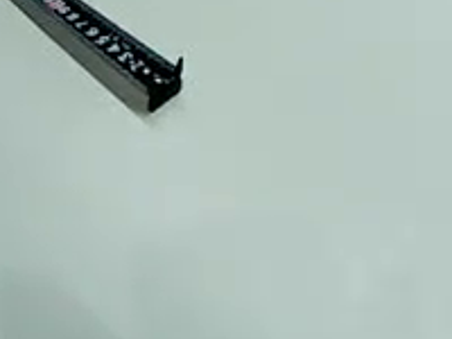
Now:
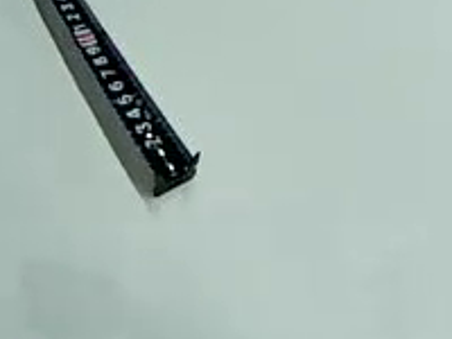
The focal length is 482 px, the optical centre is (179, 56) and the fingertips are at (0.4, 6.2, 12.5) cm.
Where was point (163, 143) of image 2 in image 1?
[147, 64]
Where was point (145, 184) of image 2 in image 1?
[138, 103]
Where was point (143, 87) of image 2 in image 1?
[117, 26]
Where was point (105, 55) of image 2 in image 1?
[75, 11]
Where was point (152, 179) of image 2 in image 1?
[145, 97]
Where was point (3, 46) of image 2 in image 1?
out of view
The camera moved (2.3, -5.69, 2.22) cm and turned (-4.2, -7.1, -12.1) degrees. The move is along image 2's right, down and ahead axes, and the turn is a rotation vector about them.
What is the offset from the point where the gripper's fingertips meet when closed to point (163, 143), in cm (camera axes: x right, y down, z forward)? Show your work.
In image 1: (147, 64)
Lens distortion: small
With the camera's turn undone = (147, 64) rotated by (4.2, 7.1, 12.1) degrees = (209, 28)
Parallax in y = 28 - 143 = -115 px
Pixels from centre = 28 - 56 = -28 px
Depth = (focal length * move down - pixels from centre * move ahead) / parallax = (482 * (-5.69) - (-28) * 2.22) / (-115) = (-2742.58 - (-62.16)) / (-115) = -2680.42 / (-115) = 23.3 cm
Right of the camera = (x - centre x) * depth / focal length = (163 - 179) * 23.3 / 482 = -0.8 cm
Down from the camera = (y - centre y) * depth / focal length = (143 - 56) * 23.3 / 482 = 4.2 cm
Offset = (right, down, depth) - fingertips = (-0.8, 4.2, 23.3) - (0.4, 6.2, 12.5) = (-1.2, -2.0, 10.8) cm
Would closing now pinch that exact spot? no
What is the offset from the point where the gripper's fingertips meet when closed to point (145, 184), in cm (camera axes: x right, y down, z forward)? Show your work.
In image 1: (138, 103)
Lens distortion: small
With the camera's turn undone = (138, 103) rotated by (4.2, 7.1, 12.1) degrees = (192, 64)
Parallax in y = 64 - 184 = -120 px
Pixels from centre = 64 - 56 = 8 px
Depth = (focal length * move down - pixels from centre * move ahead) / parallax = (482 * (-5.69) - 8 * 2.22) / (-120) = (-2742.58 - 17.76) / (-120) = -2760.34 / (-120) = 23.0 cm
Right of the camera ~ -1.7 cm
Down from the camera ~ 6.3 cm
Offset = (right, down, depth) - fingertips = (-1.7, 6.3, 23.0) - (0.4, 6.2, 12.5) = (-2.1, 0.1, 10.5) cm
Would closing now pinch that exact spot? no
